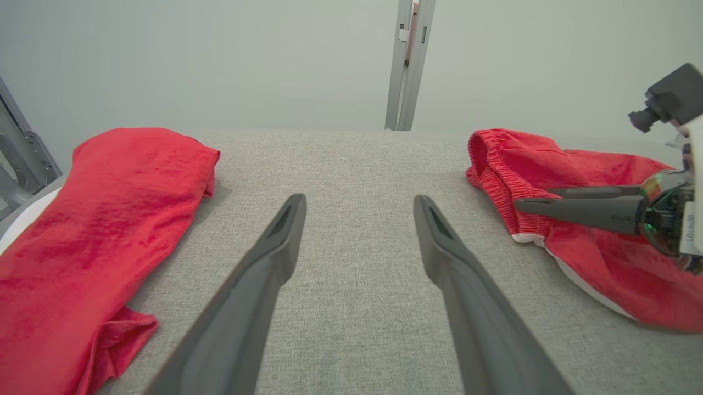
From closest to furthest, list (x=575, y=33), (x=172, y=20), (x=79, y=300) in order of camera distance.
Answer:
(x=79, y=300), (x=172, y=20), (x=575, y=33)

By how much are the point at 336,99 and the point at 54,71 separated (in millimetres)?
697

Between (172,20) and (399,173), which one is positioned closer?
(399,173)

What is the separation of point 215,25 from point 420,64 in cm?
48.9

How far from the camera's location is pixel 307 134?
0.424 metres

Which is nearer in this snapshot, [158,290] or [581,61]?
[158,290]

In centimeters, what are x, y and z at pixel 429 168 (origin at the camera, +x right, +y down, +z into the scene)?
(9.8, -2.5, 33.5)

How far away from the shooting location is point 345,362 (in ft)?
0.534

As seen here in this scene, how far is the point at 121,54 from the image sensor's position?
0.607 m

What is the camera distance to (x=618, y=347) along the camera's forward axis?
0.571 feet

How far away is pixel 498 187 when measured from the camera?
0.255 metres

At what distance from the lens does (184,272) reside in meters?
0.204

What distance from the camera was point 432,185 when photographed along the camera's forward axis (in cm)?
30.4

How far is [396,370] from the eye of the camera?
6.34 inches

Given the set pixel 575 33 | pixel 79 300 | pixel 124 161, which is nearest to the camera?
pixel 79 300

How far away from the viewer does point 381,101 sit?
72.1 centimetres

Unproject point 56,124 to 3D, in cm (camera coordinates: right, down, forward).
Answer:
(-79.7, -17.5, 68.6)

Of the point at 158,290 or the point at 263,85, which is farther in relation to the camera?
the point at 263,85

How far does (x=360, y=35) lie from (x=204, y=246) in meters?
0.593

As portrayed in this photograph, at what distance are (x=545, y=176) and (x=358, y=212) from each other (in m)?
0.178

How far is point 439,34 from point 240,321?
2.397ft

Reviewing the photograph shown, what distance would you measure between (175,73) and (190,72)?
3.7 cm

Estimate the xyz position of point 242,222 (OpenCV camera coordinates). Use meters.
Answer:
(-0.100, 0.031, 0.247)
